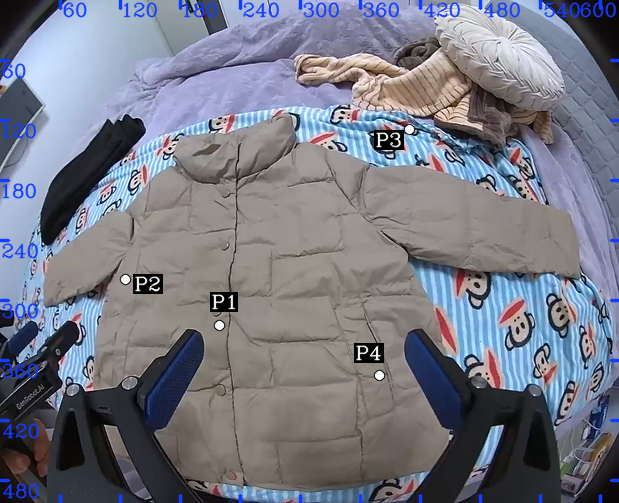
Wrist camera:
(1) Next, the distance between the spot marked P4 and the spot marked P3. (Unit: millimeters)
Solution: About 445 mm.
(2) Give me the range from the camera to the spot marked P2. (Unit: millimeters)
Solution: About 334 mm.
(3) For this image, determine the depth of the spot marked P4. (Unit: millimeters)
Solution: About 254 mm.
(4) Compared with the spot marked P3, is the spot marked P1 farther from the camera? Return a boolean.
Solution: False
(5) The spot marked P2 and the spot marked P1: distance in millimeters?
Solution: About 218 mm.
